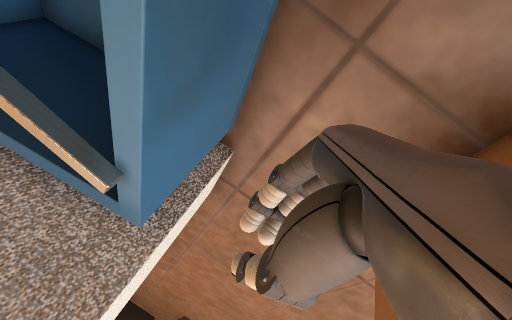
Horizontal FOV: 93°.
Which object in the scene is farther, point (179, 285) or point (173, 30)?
point (179, 285)

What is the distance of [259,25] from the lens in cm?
31.1

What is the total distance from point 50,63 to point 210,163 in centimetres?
30.0

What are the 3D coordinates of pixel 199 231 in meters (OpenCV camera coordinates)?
(-0.183, 0.232, 0.794)

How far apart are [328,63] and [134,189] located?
0.30 m

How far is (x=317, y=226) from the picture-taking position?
76 millimetres

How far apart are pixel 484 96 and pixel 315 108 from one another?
21.2cm

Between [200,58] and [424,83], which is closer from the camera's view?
[200,58]

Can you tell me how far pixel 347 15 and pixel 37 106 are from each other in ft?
1.15

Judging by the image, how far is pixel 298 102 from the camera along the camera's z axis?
40.6cm

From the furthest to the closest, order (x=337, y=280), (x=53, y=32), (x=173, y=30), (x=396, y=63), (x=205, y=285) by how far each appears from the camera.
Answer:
(x=205, y=285) → (x=53, y=32) → (x=396, y=63) → (x=173, y=30) → (x=337, y=280)

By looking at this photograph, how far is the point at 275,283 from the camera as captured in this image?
93 millimetres

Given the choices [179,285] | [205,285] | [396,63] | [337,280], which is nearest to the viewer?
[337,280]

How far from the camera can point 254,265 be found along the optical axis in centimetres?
11.8

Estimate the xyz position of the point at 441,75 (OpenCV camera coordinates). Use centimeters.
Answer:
(23.6, -10.8, 31.2)

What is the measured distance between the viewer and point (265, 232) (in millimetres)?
172

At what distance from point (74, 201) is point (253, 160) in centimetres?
31.1

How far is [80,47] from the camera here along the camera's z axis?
1.450 feet

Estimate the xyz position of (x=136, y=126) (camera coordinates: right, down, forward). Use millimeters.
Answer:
(-91, -26, 187)

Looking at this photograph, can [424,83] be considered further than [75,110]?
No

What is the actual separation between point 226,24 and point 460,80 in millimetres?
297

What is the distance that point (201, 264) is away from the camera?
0.94 m

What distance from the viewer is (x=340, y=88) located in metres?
0.37
